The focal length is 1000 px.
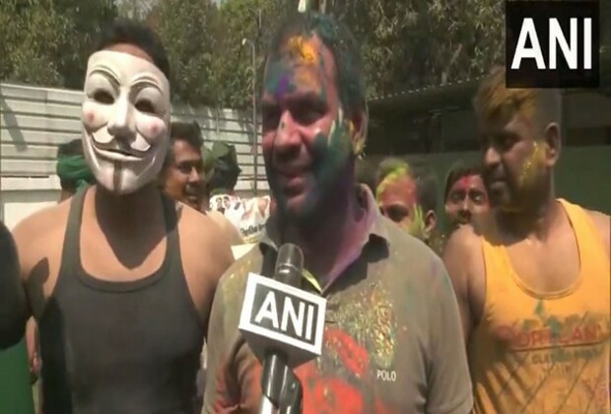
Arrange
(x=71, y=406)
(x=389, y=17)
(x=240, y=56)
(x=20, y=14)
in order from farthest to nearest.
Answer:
(x=240, y=56) > (x=20, y=14) > (x=389, y=17) > (x=71, y=406)

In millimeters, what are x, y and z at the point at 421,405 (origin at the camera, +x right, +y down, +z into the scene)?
(182, 311, 1572)

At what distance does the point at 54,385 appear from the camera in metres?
1.99

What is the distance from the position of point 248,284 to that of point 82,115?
922 mm

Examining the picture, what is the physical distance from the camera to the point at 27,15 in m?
12.7

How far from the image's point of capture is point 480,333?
190 centimetres

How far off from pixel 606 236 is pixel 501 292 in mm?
232

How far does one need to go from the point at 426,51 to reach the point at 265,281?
9371 millimetres

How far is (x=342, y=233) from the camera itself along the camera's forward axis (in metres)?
1.62

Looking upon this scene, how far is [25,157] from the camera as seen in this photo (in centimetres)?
796

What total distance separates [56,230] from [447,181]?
1.70 metres

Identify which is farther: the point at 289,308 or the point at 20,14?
the point at 20,14

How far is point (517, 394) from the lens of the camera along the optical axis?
1877mm

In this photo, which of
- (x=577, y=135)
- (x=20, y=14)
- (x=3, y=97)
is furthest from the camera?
(x=20, y=14)

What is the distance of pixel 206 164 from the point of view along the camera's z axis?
13.0 ft

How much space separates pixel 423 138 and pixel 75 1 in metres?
6.05

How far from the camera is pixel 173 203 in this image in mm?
2137

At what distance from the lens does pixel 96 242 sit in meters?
2.02

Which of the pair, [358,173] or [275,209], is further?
[358,173]

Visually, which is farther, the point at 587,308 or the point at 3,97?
the point at 3,97

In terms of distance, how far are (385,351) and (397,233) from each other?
0.20 metres

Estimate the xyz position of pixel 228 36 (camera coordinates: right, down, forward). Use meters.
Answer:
(-1.22, -2.68, 15.84)

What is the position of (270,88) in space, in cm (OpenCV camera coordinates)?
(-6, -19, 163)
